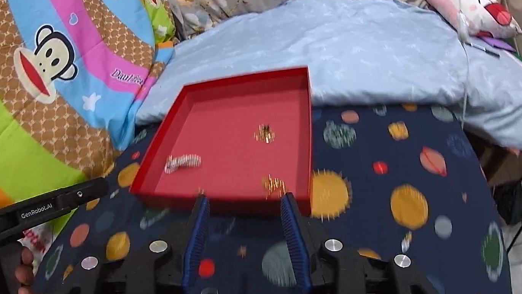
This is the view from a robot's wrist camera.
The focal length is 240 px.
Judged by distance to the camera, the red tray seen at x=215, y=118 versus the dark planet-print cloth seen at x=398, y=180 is farther.
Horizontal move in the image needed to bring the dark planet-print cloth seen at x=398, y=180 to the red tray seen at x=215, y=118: left.
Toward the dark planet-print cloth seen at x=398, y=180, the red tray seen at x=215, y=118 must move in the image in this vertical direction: down.
